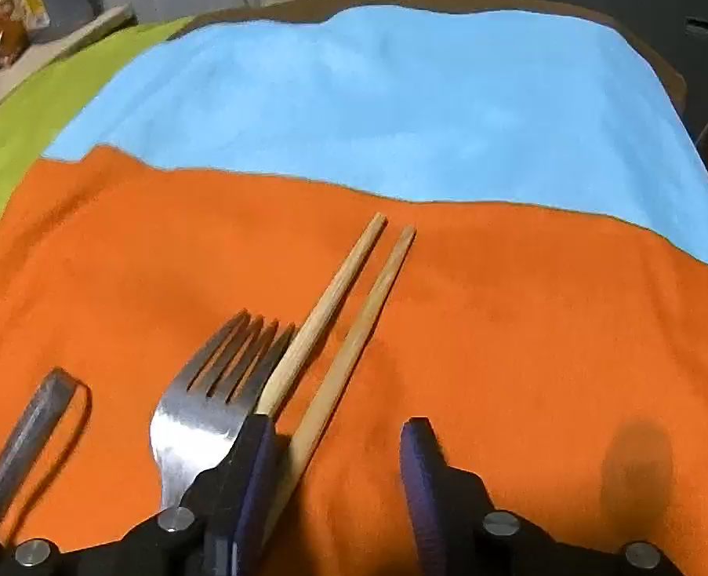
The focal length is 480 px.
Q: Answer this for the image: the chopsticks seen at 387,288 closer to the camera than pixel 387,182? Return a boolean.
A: true
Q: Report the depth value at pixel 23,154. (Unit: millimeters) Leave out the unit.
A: 246
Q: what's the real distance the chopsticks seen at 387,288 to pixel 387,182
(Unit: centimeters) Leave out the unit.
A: 5.1
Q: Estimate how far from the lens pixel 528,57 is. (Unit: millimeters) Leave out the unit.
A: 226
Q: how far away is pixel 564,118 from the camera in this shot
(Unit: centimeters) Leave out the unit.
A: 19.1
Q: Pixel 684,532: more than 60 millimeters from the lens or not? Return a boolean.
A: true
